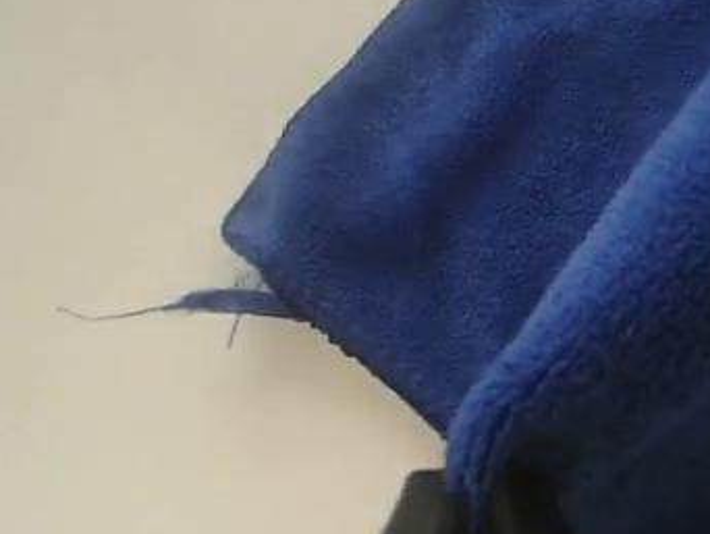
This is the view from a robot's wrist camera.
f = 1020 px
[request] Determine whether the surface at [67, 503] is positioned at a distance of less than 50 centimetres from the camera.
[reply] yep
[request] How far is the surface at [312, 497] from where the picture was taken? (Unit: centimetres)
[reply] 27.6 centimetres
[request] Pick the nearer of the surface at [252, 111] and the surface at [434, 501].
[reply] the surface at [434, 501]
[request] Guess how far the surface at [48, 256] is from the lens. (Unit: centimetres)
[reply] 33.8 centimetres
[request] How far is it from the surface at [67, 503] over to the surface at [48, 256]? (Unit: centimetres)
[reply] 7.9 centimetres
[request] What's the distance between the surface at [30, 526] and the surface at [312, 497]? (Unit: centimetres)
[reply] 9.2 centimetres
